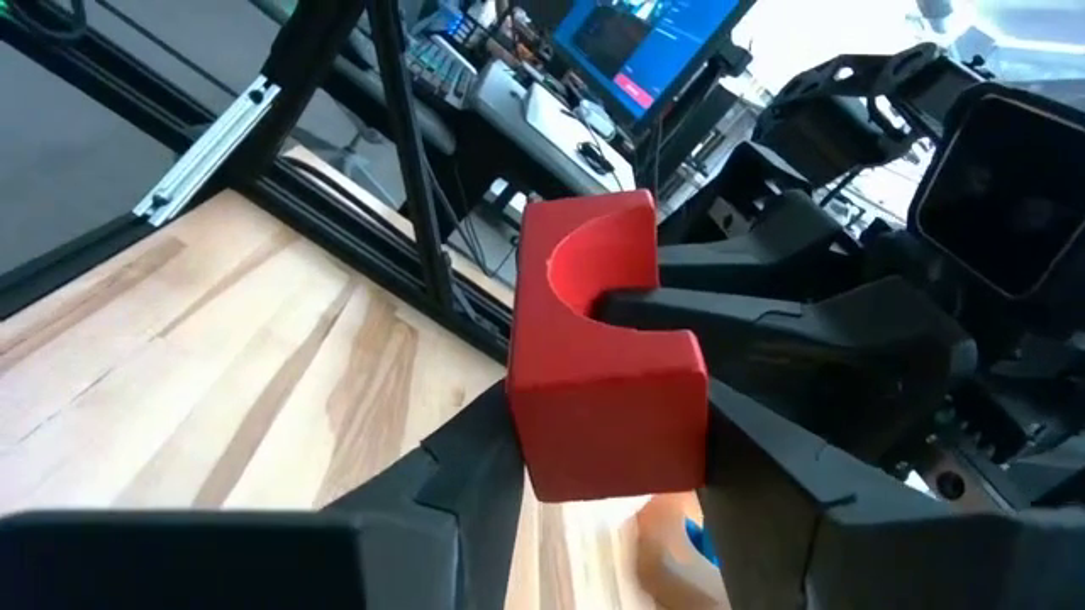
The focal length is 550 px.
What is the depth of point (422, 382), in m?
0.495
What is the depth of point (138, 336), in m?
0.332
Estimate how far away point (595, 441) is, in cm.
8.7
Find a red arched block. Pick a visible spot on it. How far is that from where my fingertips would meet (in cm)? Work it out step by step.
Where the fingertips would meet: pixel (602, 400), depth ≈ 10.9 cm
Red arched block: pixel (607, 382), depth ≈ 8.1 cm
Ahead = object depth - fingertip depth = 8.1 - 10.9 = -2.8 cm
Right of the fingertips ≈ -0.2 cm
Down from the fingertips ≈ -0.7 cm
Distance = sqrt(ahead^2 + right^2 + down^2) = sqrt((-2.8)^2 + (-0.2)^2 + (-0.7)^2) = 2.9 cm
